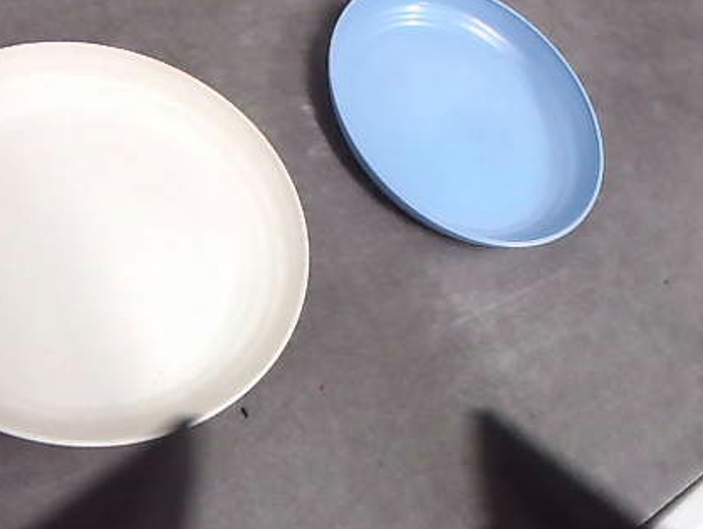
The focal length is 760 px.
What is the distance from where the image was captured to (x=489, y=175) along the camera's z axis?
493 mm

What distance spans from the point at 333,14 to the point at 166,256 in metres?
0.216

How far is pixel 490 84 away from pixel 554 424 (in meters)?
0.235

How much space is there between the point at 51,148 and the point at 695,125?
490mm

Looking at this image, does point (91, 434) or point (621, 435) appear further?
point (621, 435)

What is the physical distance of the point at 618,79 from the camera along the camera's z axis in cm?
59.7

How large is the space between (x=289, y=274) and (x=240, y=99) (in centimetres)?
11.8

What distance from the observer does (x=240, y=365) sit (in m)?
0.358

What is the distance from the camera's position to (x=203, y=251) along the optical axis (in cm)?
38.9

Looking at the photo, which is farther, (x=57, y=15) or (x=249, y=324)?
(x=57, y=15)

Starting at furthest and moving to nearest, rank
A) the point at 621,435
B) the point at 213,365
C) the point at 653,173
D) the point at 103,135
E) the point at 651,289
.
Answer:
the point at 653,173 > the point at 651,289 > the point at 621,435 > the point at 103,135 > the point at 213,365

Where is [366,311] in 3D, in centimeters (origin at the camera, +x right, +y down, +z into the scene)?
(0.8, 2.6, 41.8)

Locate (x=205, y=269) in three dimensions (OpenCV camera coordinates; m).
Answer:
(-0.074, 0.003, 0.385)

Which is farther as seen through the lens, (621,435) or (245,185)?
(621,435)

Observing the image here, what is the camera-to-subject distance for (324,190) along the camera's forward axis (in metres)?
0.439

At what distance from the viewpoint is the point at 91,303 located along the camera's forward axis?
0.352 m

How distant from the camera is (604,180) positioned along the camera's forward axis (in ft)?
1.786

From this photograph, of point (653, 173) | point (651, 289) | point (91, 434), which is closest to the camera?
point (91, 434)

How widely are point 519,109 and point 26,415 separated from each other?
373mm

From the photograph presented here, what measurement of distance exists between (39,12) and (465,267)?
10.96 inches

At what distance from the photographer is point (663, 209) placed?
21.90 inches

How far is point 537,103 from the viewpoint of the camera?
0.538 m

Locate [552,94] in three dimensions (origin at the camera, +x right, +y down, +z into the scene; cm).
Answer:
(14.2, -12.0, 53.8)
